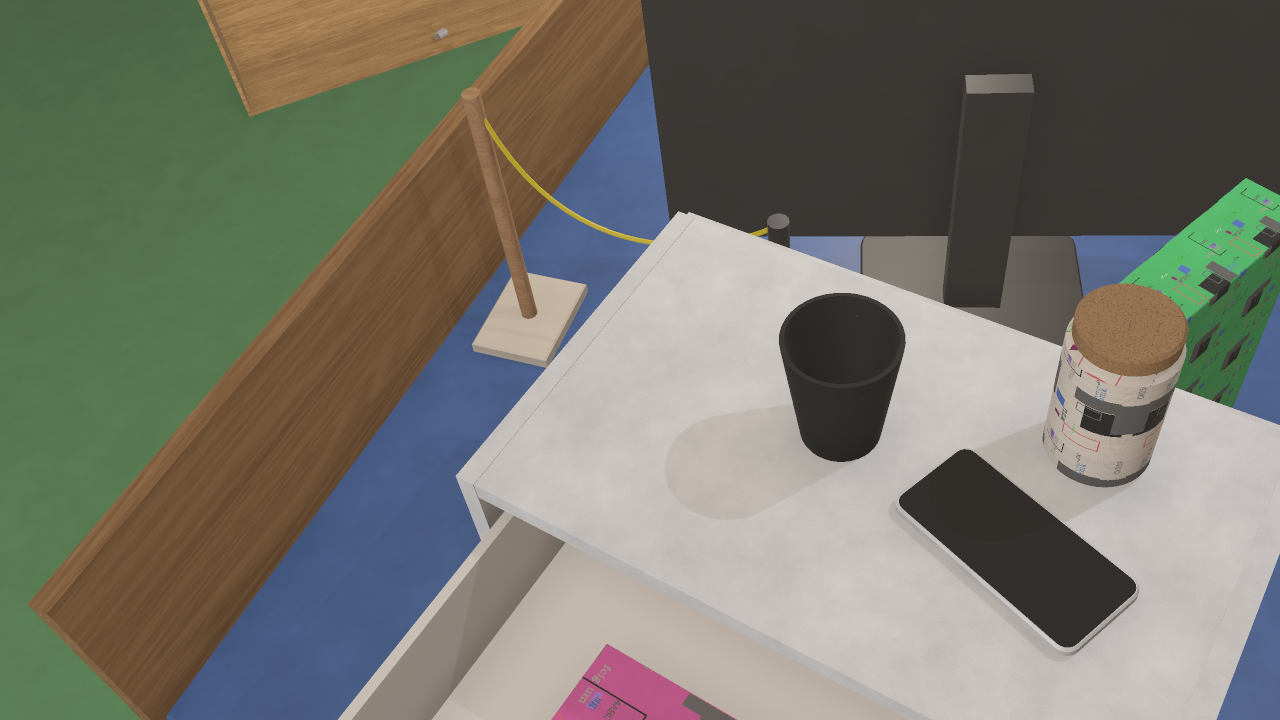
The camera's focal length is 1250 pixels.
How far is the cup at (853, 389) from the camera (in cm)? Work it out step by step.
Real size: about 10.8 cm
Edges: (831, 294), (868, 452)
Size in pixels = sqrt((868 - 831)^2 + (452 - 294)^2) = 162 px
Distance from the camera = focal length * real size / size in pixels = 1250 * 10.8 / 162 = 83.3 cm
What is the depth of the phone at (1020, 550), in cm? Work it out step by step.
Real size: about 14.2 cm
Edges: (930, 471), (1106, 626)
Size in pixels = sqrt((1106 - 930)^2 + (626 - 471)^2) = 235 px
Distance from the camera = focal length * real size / size in pixels = 1250 * 14.2 / 235 = 75.5 cm
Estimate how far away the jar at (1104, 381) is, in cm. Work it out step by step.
Real size: about 6.5 cm
Edges: (1058, 366), (1169, 403)
Size in pixels = sqrt((1169 - 1058)^2 + (403 - 366)^2) = 117 px
Distance from the camera = focal length * real size / size in pixels = 1250 * 6.5 / 117 = 69.4 cm
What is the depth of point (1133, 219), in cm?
118.3
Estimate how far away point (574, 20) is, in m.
1.386
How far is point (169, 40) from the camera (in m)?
2.850
